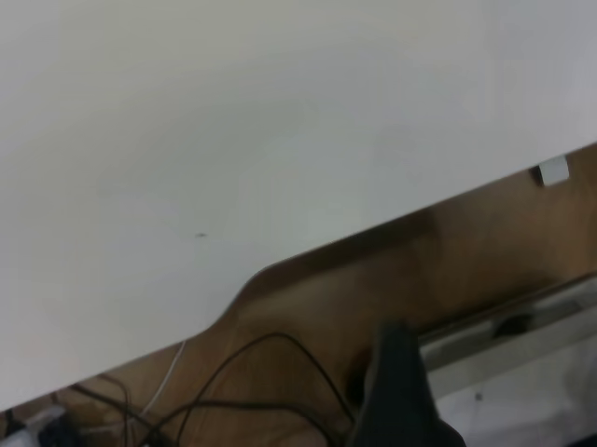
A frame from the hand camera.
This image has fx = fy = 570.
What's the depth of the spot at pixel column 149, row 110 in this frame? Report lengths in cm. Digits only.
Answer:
39.2
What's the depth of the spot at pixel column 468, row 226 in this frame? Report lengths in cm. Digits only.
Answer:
91.9
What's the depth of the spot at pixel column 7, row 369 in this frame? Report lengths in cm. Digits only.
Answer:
37.6
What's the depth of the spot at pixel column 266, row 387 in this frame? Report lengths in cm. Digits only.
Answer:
90.8
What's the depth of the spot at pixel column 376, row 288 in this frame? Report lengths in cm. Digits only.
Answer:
91.6
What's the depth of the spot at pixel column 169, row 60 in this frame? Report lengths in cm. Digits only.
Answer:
39.5
